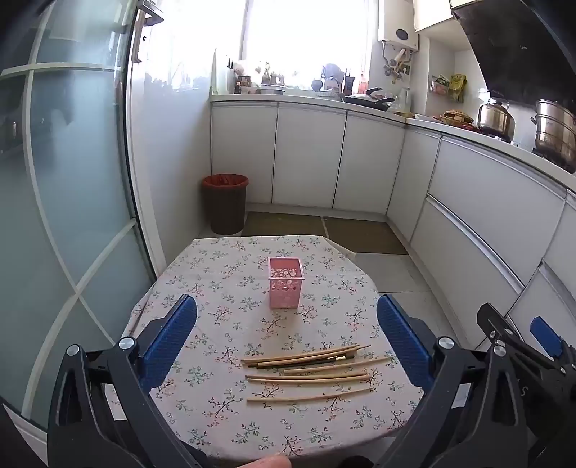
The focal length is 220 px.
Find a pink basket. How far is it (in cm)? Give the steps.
Pixel: (284, 270)
Endpoints: (285, 257), (287, 308)
Span in pixels = √((287 - 285)² + (308 - 257)²) = 51 px
Real span ≈ 12.2 cm
Depth = focal length × real span / span in pixels = 220 × 12.2 / 51 = 52.6 cm
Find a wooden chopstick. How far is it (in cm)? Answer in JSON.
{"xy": [352, 392], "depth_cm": 33.4}
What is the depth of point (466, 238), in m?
0.693
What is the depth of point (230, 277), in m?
0.593
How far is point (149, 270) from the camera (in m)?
0.537
